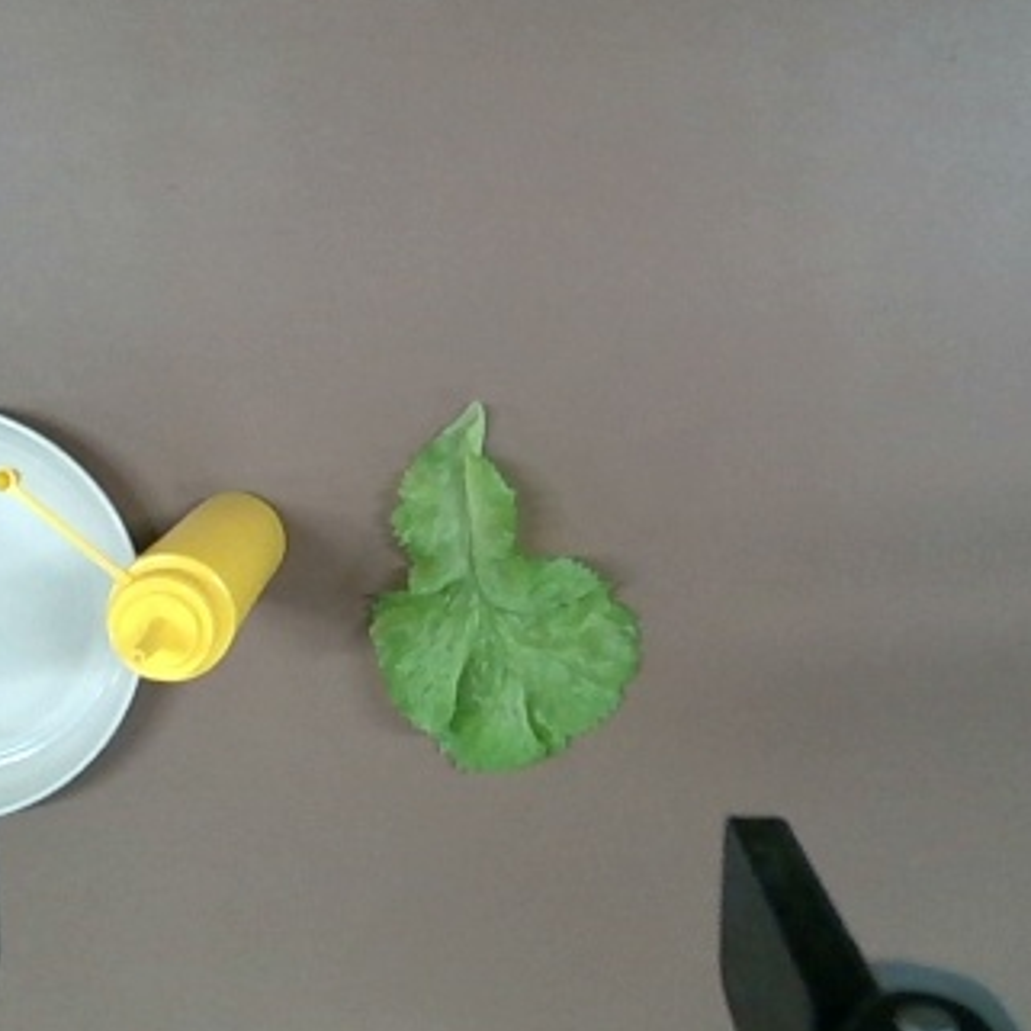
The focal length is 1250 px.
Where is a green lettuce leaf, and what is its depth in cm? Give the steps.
Position in the image: (502, 647)
Edges: (399, 501), (572, 737)
Apparent size = √((572 - 399)² + (737 - 501)²) = 293 px
Actual size ≈ 13.8 cm
Depth = focal length × actual size / apparent size = 1250 × 13.8 / 293 = 58.9 cm
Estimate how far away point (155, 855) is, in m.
0.602
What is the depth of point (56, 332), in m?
0.580
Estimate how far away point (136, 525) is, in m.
0.588
